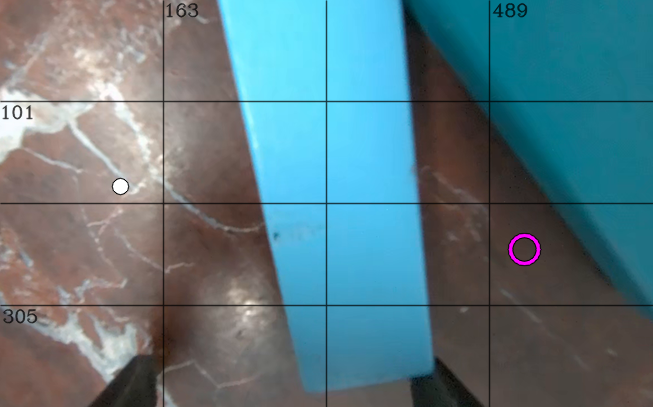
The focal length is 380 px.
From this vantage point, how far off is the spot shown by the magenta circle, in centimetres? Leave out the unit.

9.4

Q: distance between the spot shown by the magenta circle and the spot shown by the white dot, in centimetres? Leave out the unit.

9.3

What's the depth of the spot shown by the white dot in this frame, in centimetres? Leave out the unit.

8.1

